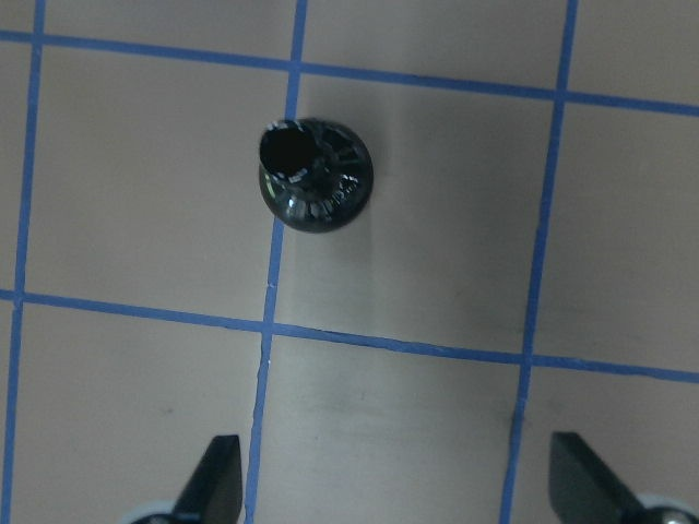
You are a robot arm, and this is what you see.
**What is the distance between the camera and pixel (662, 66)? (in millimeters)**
Approximately 442 mm.

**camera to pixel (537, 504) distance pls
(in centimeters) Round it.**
Approximately 47 cm.

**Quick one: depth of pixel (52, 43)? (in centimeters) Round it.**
Approximately 45 cm.

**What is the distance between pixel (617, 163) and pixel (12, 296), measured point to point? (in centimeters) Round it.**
Approximately 56 cm.

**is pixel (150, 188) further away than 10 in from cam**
Yes.

